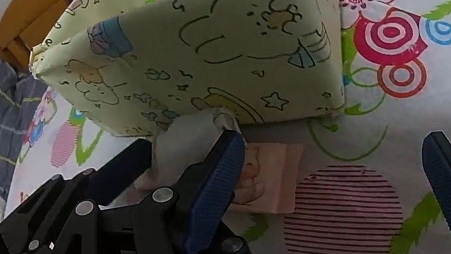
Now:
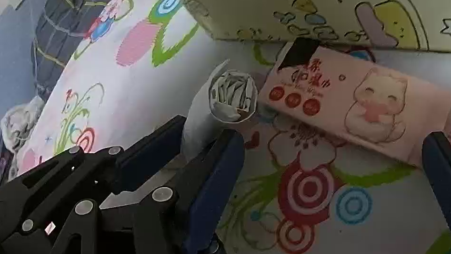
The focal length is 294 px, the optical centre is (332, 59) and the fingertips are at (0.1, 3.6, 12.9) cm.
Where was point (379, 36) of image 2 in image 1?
[221, 118]
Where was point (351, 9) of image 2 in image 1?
[189, 103]
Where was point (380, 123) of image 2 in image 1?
[243, 187]
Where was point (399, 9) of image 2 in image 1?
[222, 98]
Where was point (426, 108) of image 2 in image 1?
[278, 167]
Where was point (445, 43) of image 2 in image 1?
[275, 115]
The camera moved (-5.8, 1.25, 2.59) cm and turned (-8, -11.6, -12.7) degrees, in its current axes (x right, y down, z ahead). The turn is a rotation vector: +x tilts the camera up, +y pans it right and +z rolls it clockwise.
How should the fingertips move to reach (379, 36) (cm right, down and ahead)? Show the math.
Same point in image 1: (221, 118)
Lens distortion: too large to triangulate
Depth by eye ~ 14.7 cm
Right of the camera = (x - centre x) * depth / focal length = (379 - 332) * 14.7 / 294 = 2.4 cm
Down from the camera = (y - centre y) * depth / focal length = (36 - 59) * 14.7 / 294 = -1.1 cm
Offset = (right, down, depth) - fingertips = (2.4, -1.1, 14.7) - (0.1, 3.6, 12.9) = (2.3, -4.7, 1.8) cm
Between the fingers? no
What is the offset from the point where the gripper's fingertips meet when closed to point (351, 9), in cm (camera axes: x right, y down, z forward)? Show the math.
Same point in image 1: (189, 103)
Lens distortion: too large to triangulate
Depth by eye ~ 13.7 cm
Right of the camera = (x - centre x) * depth / focal length = (351 - 332) * 13.7 / 294 = 0.9 cm
Down from the camera = (y - centre y) * depth / focal length = (9 - 59) * 13.7 / 294 = -2.3 cm
Offset = (right, down, depth) - fingertips = (0.9, -2.3, 13.7) - (0.1, 3.6, 12.9) = (0.8, -5.9, 0.8) cm
Between the fingers? no
